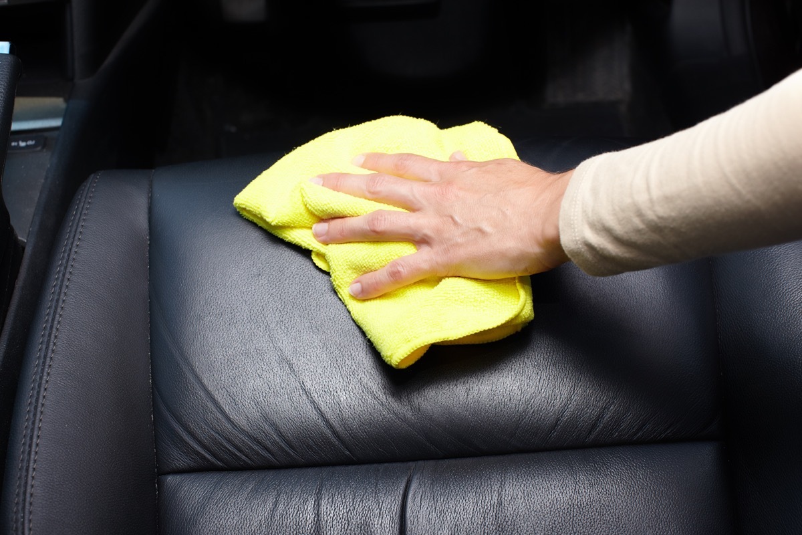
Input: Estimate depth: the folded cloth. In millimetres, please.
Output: about 778 millimetres
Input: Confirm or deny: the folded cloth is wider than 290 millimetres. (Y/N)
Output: N
